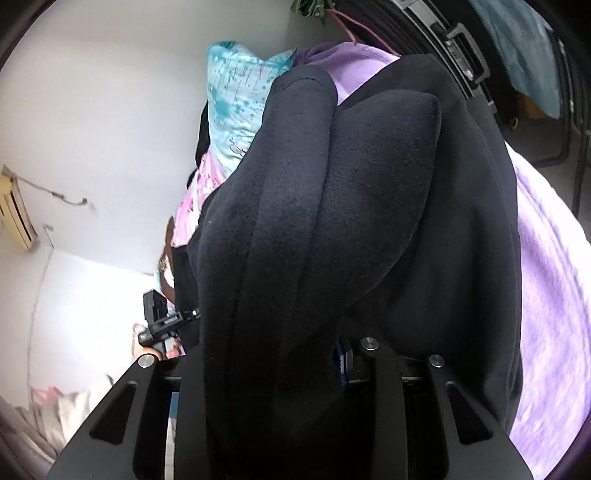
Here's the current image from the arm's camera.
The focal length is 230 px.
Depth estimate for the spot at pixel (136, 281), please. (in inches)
67.4 inches

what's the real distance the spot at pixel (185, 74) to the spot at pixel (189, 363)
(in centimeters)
95.0 centimeters

